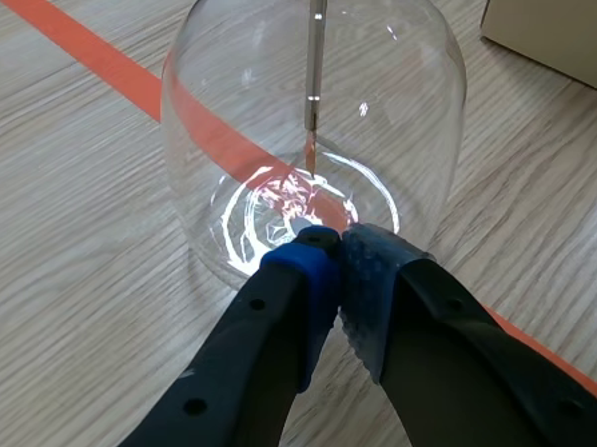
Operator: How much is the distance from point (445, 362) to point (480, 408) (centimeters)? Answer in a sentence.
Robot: I get 1.1 centimeters.
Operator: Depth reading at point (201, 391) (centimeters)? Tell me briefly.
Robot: Approximately 6.9 centimeters.
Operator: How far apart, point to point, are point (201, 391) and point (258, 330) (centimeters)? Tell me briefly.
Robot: Somewhere around 1.6 centimeters.
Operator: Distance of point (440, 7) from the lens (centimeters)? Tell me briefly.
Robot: Maybe 30.1 centimeters.
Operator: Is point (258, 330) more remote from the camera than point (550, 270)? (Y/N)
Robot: N.
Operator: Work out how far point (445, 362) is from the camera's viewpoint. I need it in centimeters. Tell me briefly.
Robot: 8.5 centimeters.
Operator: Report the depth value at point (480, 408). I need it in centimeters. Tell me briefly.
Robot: About 7.5 centimeters.
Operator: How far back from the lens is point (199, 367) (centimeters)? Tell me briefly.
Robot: Somewhere near 7.3 centimeters.
